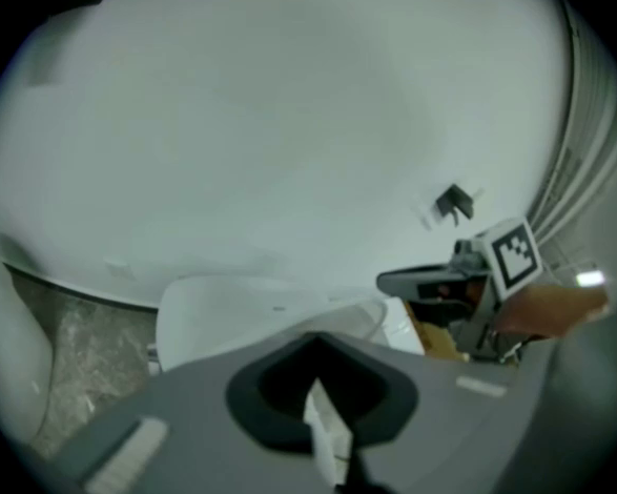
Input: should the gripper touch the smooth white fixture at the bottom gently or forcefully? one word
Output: gently
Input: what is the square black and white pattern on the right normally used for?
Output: visual tracking by cameras
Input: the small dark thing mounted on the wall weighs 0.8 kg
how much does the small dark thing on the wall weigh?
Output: 0.8 kg
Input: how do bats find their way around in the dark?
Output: most bats use echolocation, listening for the echoes of their own calls.
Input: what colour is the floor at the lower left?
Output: mottled grey
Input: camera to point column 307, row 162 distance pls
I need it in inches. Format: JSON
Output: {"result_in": 11.9}
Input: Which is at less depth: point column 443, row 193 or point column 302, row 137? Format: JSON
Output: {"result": "point column 302, row 137"}
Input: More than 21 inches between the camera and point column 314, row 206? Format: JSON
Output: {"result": false}
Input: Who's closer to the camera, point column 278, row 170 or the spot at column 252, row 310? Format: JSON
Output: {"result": "spot at column 252, row 310"}
